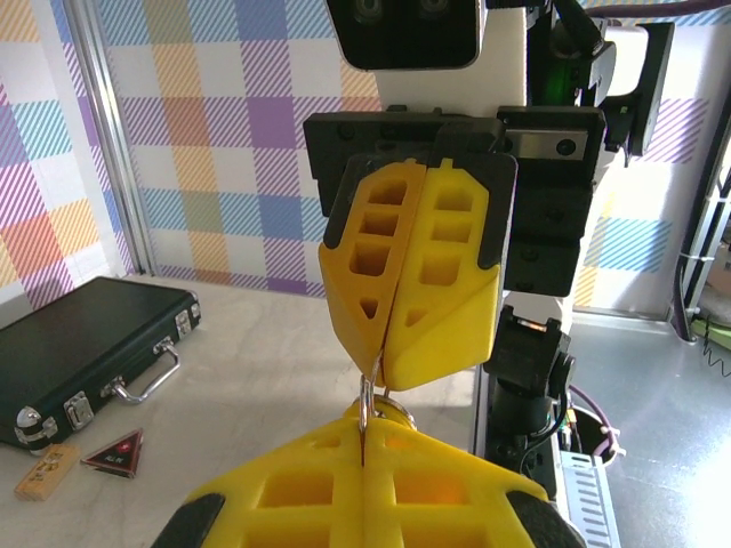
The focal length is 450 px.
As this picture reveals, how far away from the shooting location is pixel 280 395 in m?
0.59

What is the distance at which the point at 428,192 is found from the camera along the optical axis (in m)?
0.13

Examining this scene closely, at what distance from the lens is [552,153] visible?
5.89 inches

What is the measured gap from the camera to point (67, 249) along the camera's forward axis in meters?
0.82

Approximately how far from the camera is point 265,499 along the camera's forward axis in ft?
0.22

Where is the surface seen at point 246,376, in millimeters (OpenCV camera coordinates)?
(-157, 140, 622)

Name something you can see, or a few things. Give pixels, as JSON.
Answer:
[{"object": "keyring", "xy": [363, 394]}]

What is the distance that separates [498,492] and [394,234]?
7.4 centimetres

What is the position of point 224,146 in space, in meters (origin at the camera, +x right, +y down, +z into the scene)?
(-0.253, -0.242, 0.839)

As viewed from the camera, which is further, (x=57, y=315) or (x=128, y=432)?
(x=57, y=315)

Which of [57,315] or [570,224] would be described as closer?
[570,224]

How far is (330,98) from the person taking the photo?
74.6 centimetres

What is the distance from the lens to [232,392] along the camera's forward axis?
1.942ft

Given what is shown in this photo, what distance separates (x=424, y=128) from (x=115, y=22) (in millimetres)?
881

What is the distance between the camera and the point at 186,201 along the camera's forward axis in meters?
0.92

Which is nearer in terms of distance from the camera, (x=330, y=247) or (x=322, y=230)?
(x=330, y=247)

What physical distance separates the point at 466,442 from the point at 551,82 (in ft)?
1.32

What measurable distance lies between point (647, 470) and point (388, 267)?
0.50m
